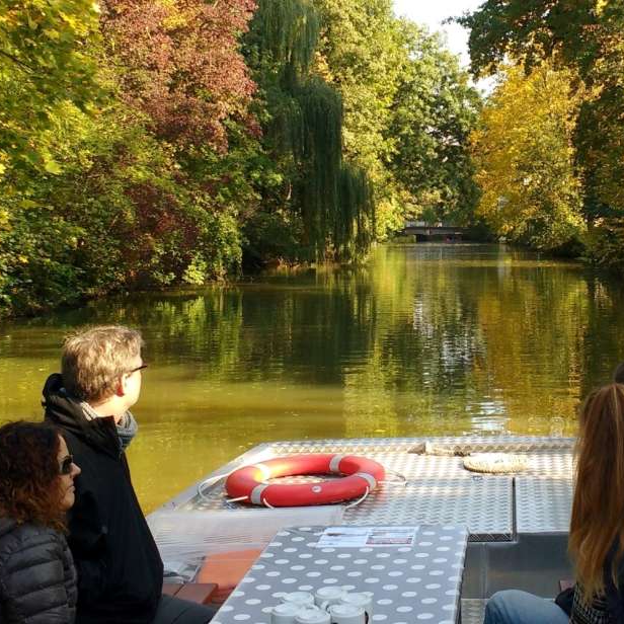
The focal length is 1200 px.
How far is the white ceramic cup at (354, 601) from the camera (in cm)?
295.5
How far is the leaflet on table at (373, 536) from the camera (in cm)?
368.6
